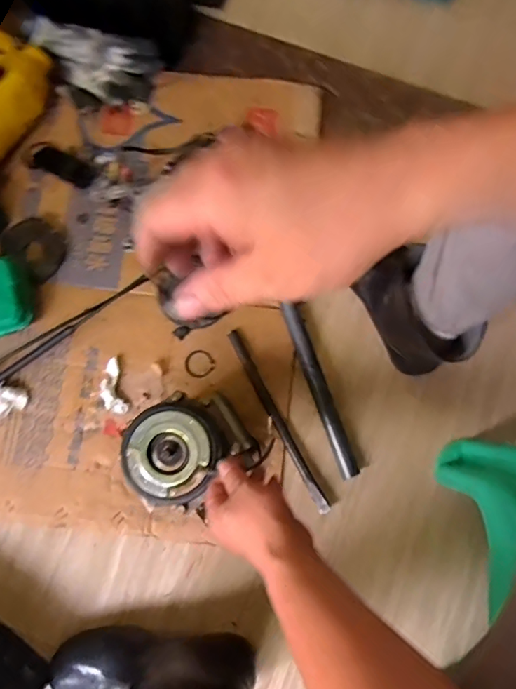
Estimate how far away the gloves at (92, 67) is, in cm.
75.4
